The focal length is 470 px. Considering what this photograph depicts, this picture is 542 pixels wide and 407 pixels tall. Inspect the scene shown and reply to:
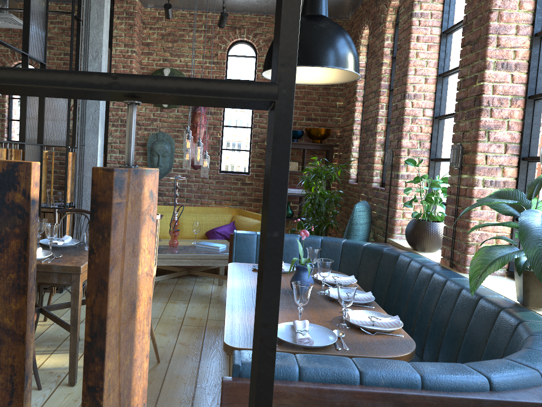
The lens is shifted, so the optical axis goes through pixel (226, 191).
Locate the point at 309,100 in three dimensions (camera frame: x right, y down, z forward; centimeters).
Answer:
(109, -119, 614)

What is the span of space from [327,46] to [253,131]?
3.91 metres

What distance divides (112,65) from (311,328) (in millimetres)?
4683

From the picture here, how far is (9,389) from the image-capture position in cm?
30

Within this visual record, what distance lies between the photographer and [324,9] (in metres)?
2.43

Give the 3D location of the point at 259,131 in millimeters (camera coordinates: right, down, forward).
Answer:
(434, -797, 6176)

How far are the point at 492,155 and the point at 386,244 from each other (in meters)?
1.32

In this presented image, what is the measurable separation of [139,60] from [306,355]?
17.5 feet

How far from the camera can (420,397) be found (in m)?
1.26

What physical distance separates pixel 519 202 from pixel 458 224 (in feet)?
2.41

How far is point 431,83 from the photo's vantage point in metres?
3.81

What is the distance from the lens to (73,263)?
276 cm

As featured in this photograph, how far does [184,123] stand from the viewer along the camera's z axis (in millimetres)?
6184

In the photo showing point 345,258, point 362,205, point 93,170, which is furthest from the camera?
point 362,205

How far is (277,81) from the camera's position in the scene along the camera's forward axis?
26cm

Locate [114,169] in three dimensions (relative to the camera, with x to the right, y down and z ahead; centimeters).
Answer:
(-6, -1, 26)

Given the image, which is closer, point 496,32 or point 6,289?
point 6,289

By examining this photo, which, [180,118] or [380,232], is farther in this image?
[180,118]

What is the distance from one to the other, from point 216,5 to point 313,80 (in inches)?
142

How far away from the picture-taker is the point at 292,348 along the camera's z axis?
1.84 meters

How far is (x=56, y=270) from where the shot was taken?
8.84ft

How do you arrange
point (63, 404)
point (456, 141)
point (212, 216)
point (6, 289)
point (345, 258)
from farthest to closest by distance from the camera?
point (212, 216) > point (345, 258) > point (456, 141) > point (63, 404) > point (6, 289)

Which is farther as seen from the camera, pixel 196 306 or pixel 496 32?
pixel 196 306
